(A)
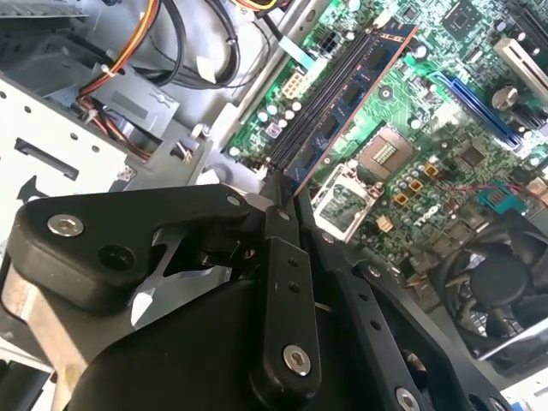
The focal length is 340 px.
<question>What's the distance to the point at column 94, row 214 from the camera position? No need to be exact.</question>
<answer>3in</answer>
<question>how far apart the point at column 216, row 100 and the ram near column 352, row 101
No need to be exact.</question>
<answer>7in</answer>
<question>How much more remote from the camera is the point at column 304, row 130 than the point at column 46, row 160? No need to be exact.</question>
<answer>5in</answer>
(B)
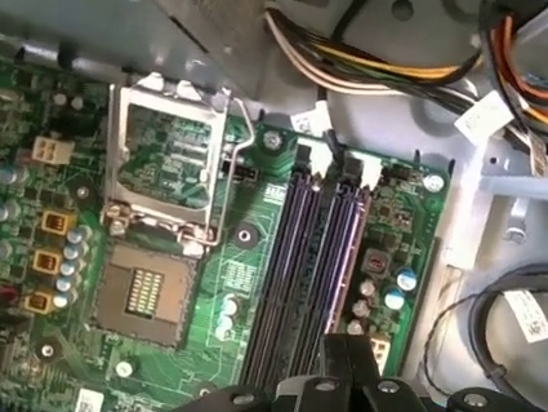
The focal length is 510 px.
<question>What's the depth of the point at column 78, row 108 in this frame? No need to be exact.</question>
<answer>9in</answer>
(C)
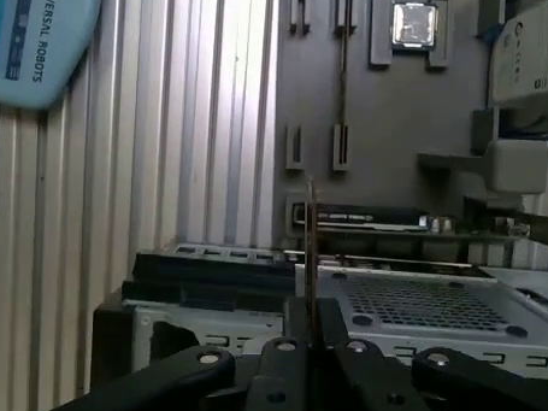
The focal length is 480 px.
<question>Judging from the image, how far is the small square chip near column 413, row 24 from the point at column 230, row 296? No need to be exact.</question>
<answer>10in</answer>
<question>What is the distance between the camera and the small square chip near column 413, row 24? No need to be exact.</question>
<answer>14in</answer>
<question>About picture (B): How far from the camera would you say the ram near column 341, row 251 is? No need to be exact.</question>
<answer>9in</answer>
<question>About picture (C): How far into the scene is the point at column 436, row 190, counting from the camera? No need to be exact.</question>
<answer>15in</answer>
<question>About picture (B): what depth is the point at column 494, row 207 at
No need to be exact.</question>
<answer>9in</answer>
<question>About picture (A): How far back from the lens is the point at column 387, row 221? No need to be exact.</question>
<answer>13in</answer>
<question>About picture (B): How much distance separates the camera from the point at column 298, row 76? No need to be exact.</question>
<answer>9in</answer>
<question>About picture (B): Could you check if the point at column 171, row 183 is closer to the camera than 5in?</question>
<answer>no</answer>
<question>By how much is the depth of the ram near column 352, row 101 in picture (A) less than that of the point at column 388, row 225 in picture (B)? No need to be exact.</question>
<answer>3in</answer>
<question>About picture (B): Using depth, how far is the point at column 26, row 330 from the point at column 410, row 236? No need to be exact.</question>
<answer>7in</answer>
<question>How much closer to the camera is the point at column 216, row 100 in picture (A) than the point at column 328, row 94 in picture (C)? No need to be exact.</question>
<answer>3in</answer>
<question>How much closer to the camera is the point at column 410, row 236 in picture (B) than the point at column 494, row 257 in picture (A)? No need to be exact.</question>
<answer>2in</answer>
